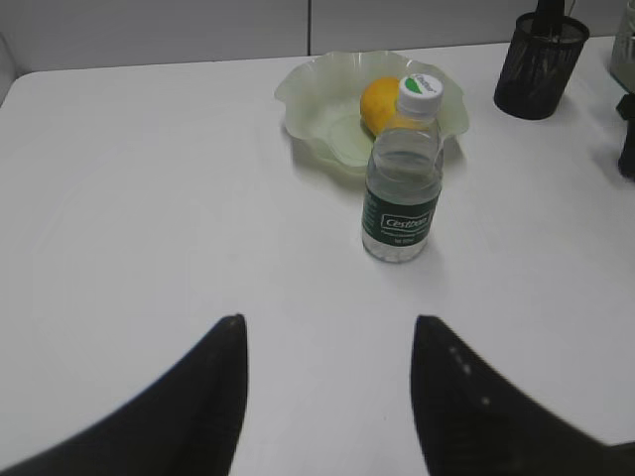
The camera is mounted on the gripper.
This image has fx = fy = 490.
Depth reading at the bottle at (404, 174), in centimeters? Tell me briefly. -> It's about 37.2 centimetres away.
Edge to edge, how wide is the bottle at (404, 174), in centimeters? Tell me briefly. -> I'd estimate 5.8 centimetres.
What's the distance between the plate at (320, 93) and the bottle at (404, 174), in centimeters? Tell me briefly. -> Somewhere around 25.8 centimetres.
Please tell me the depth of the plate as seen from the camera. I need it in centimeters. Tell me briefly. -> Its depth is about 59.3 centimetres.
